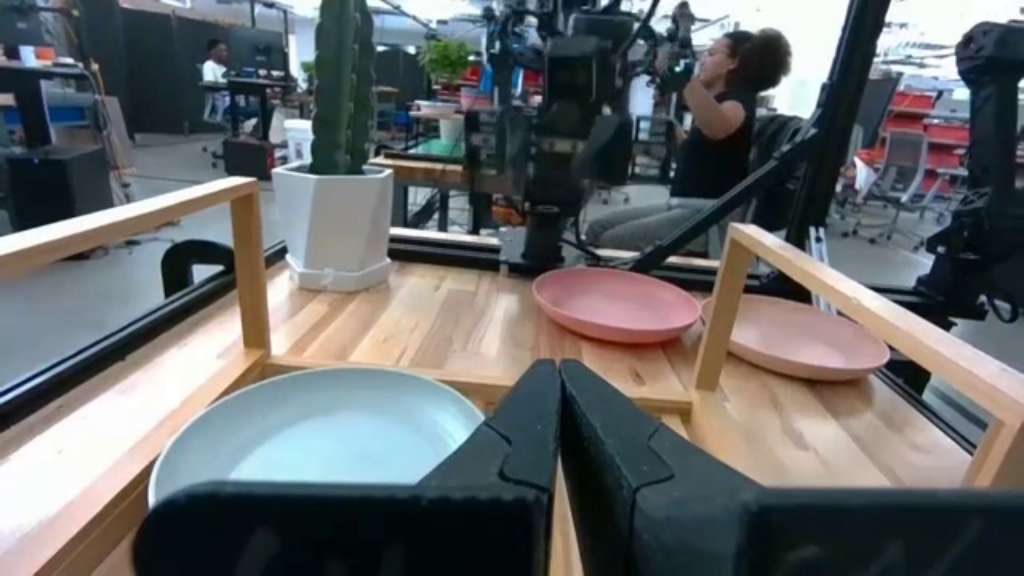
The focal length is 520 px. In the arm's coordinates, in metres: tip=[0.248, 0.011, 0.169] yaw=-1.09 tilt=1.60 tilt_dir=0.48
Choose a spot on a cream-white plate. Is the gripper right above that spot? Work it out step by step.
Cream-white plate: pixel (336, 424)
Going straight down, the gripper lands: below the image
Error right in the image ≈ -0.130 m
Error up in the image ≈ 0.233 m
Image right, in the arm's axes = (cos(yaw), sin(yaw)) = (cos(-1.09), sin(-1.09)) = (0.462, -0.887)
Image up, in the arm's axes = (-sin(yaw), cos(yaw)) = (0.887, 0.462)
Move = error right × image right + error up × image up = -0.130 × (0.462, -0.887) + 0.233 × (0.887, 0.462) = (0.147, 0.223) m
Goal = tip + move = (0.248, 0.011) + (0.147, 0.223) = (0.395, 0.234) m
Distance to move = √(0.147² + 0.223²) = 0.267 m
Lined up (within 0.02 m)? 0.267 ≥ 0.02, so no
